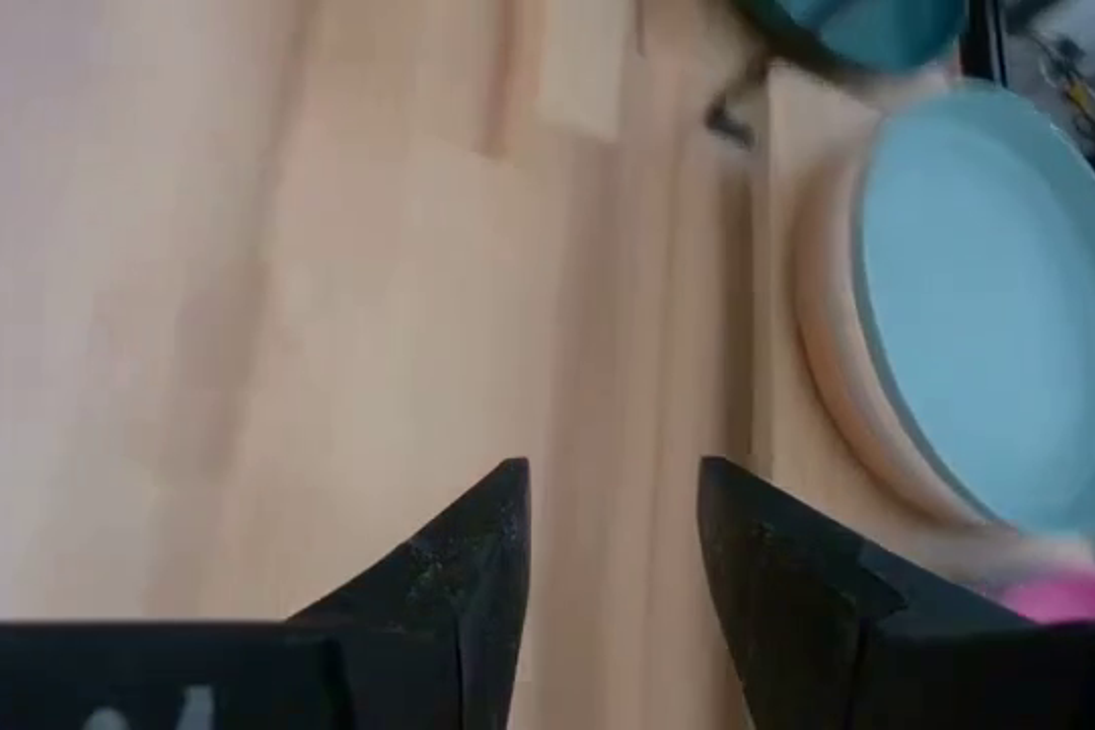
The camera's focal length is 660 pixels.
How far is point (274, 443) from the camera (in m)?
0.212
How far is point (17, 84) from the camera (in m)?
0.200
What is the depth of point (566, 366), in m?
0.263
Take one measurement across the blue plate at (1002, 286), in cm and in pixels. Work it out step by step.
Physical span ≈ 17.9 cm
Opposite edges: (936, 100), (1080, 531)
Span in the image = sqrt((1080 - 936)^2 + (531 - 100)^2) = 454 px
